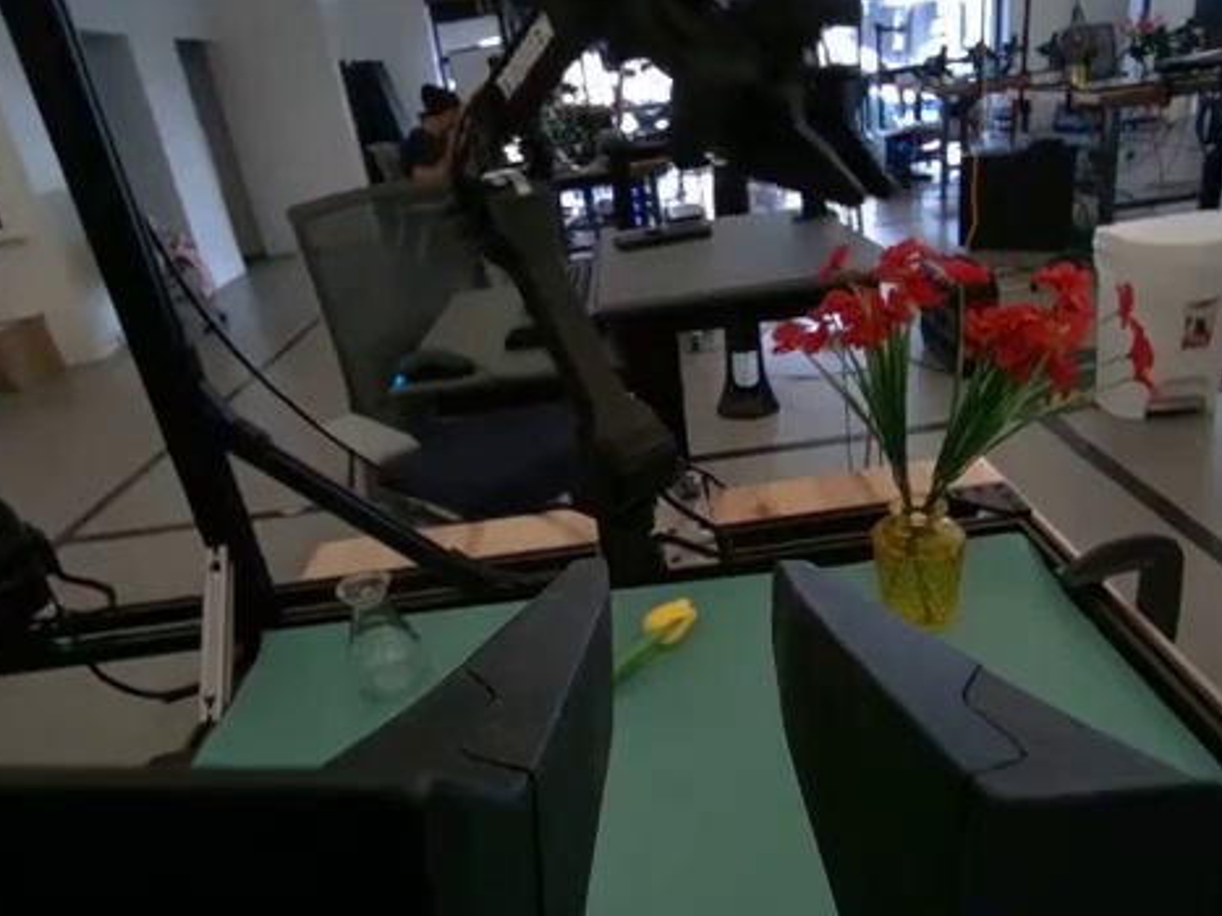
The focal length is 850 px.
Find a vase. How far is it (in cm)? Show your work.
Position in the image: (914, 537)
Endpoints: (877, 565), (961, 565)
Span in pixels = 961 - 877 = 84 px
Actual span: about 6.4 cm
Depth = focal length * actual span / span in pixels = 850 * 6.4 / 84 = 64.8 cm
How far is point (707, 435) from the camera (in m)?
3.28
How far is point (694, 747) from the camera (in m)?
0.61
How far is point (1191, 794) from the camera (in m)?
0.04
